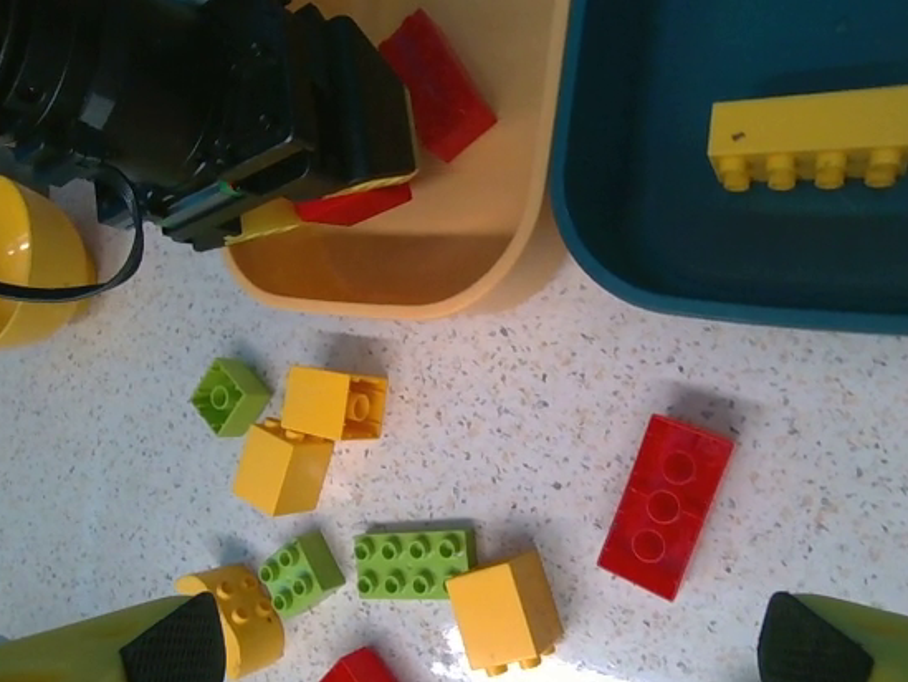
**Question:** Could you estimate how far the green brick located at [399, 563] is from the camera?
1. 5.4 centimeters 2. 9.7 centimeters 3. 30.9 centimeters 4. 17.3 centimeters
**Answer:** 3

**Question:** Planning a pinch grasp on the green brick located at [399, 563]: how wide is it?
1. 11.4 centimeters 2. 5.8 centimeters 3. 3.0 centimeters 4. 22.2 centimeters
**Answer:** 3

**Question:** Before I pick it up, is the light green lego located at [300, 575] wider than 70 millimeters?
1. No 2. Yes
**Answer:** 1

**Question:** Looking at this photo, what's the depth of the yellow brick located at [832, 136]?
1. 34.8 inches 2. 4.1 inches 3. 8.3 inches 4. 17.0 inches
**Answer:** 3

